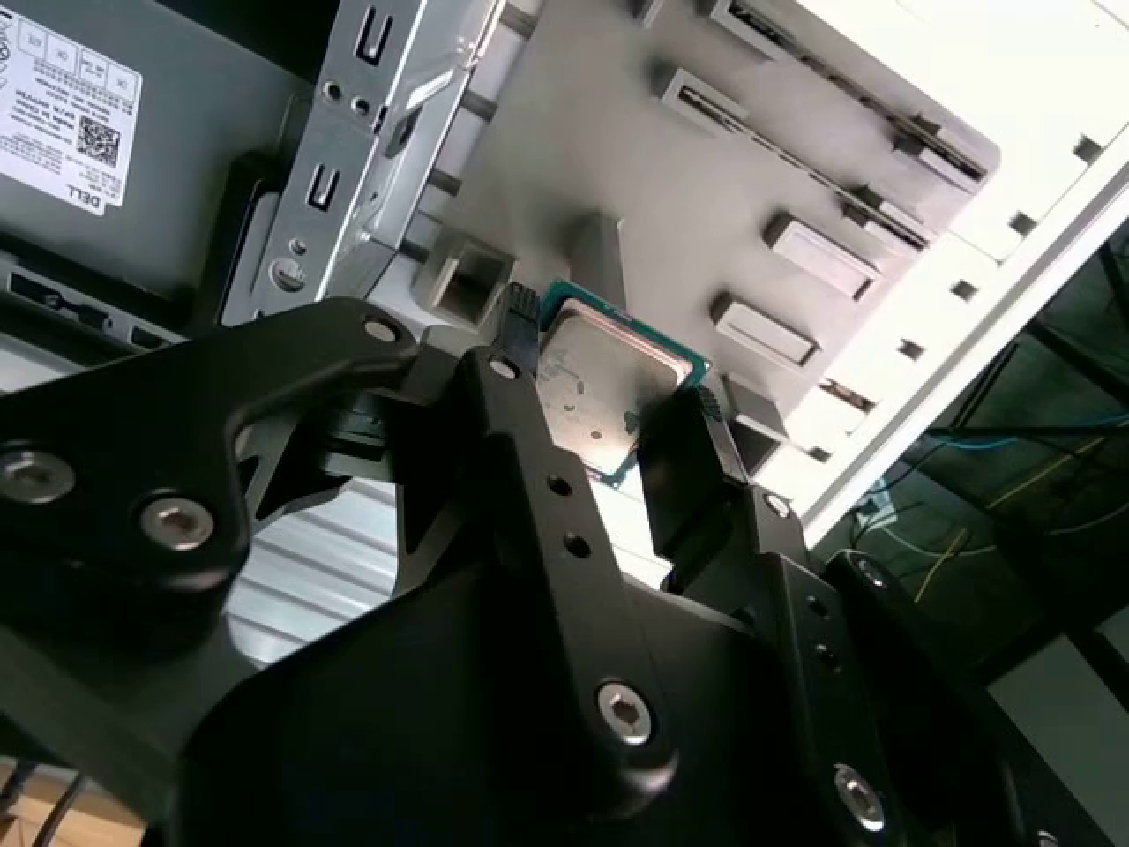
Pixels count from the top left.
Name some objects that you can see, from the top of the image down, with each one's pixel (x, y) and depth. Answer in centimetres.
- grey plastic panel: [207, 101], 17.7 cm
- grey plastic panel: [579, 129], 32.3 cm

